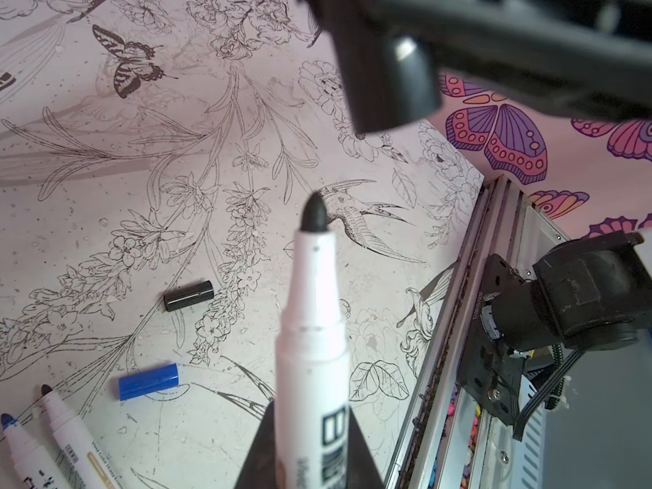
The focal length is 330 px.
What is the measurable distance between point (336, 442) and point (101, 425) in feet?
0.671

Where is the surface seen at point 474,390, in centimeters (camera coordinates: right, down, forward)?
(14.7, 13.6, 34.5)

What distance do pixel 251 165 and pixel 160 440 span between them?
233mm

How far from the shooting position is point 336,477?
6.0 centimetres

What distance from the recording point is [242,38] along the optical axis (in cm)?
41.9

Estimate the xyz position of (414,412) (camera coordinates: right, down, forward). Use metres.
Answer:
(0.079, 0.142, 0.311)

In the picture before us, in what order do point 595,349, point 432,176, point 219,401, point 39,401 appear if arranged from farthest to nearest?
1. point 432,176
2. point 595,349
3. point 219,401
4. point 39,401

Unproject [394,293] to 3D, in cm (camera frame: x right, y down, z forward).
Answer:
(7.2, 4.8, 35.8)

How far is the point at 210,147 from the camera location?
319mm

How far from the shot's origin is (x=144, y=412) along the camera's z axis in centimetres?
20.6

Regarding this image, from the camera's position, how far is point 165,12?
1.215ft

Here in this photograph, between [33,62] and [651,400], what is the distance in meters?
0.826

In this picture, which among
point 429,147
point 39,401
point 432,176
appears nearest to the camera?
point 39,401

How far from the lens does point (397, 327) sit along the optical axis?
1.113ft

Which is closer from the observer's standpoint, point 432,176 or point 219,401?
point 219,401

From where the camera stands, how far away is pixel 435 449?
30.2 centimetres

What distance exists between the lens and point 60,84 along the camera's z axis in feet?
0.881

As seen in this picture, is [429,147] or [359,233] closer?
[359,233]

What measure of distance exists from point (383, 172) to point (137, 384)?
0.352m

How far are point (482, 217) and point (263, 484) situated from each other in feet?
1.746

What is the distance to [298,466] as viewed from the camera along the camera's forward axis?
2.24 inches

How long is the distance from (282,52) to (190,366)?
0.399 m

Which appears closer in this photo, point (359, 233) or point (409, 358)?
point (409, 358)
